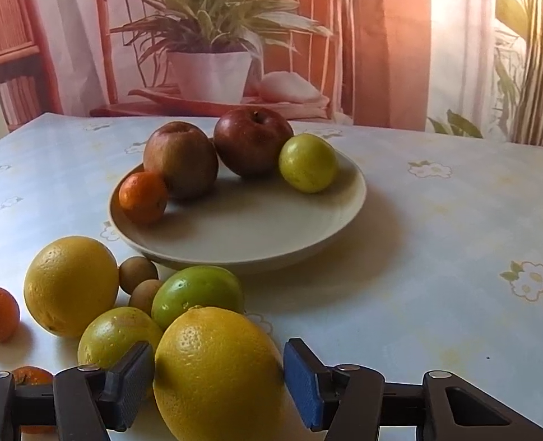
**For this image, determine the depth of the spot at column 379, row 260.**
274 mm

**Could you estimate how far the spot at column 390, row 275 is from the camera?**
261 mm

**In the actual world, the spot at column 254, row 351 is how far from the spot at column 422, row 29?**
525 mm

**What depth would a depth sensor at the camera report for the spot at column 422, row 29?**
503 mm

**What's the distance from my viewpoint to the spot at column 456, row 151?**
422 mm

**What's the z-distance of the spot at column 267, row 67 from the camera?**
582 mm

**Of the spot at column 254, row 351 and the spot at column 40, row 21, which is a longer way from the camera?**
the spot at column 40, row 21

**Find the real distance, not the image one, between the spot at column 379, row 260 and the spot at column 40, row 21.**
713 mm

